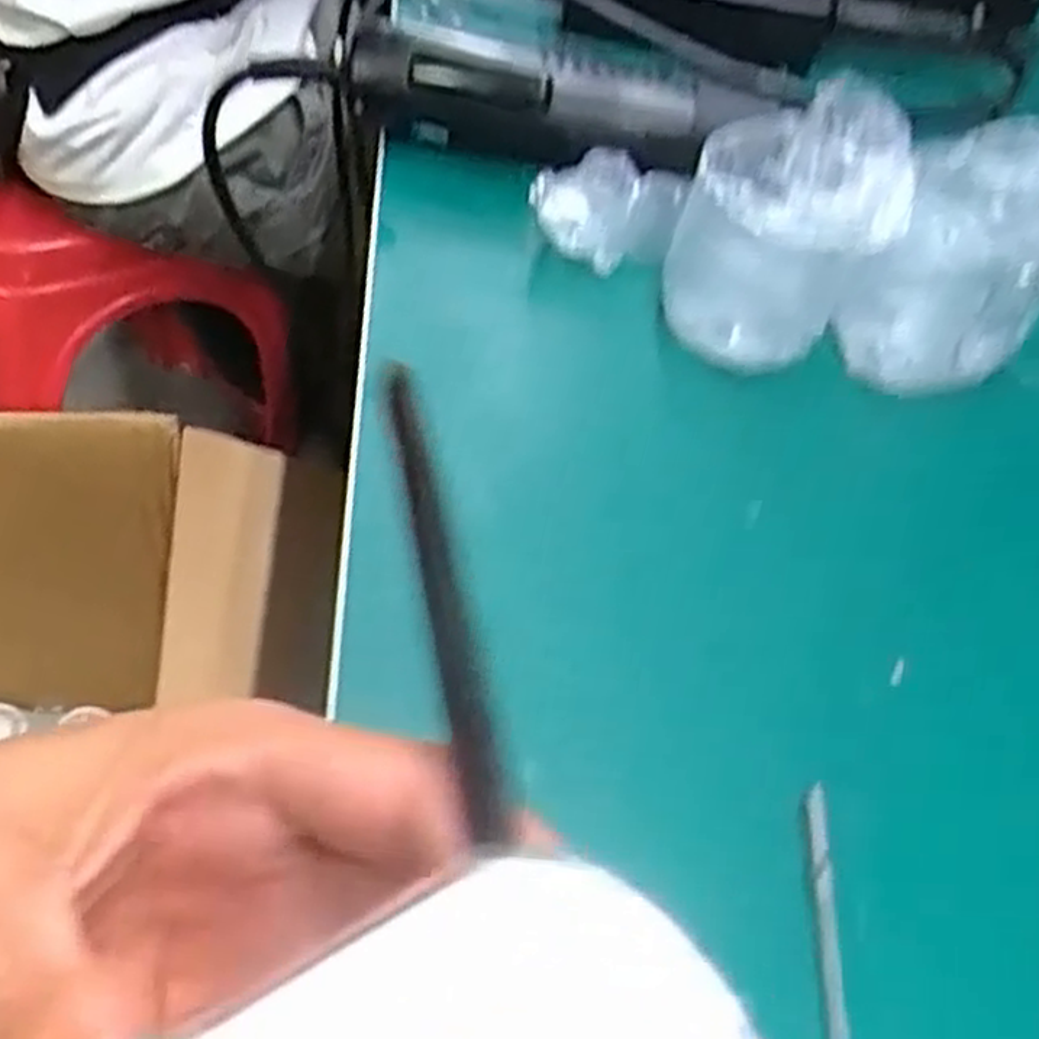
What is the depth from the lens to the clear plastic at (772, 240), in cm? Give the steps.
Opposite edges: (881, 90), (682, 347)
Physical span across the line of sight: about 10.7 cm
Apparent span = sqrt((881 - 682)^2 + (347 - 90)^2) = 325 px
Focal length: about 1100 px
Distance = focal length * physical span / apparent span = 1100 * 10.7 / 325 = 36.2 cm
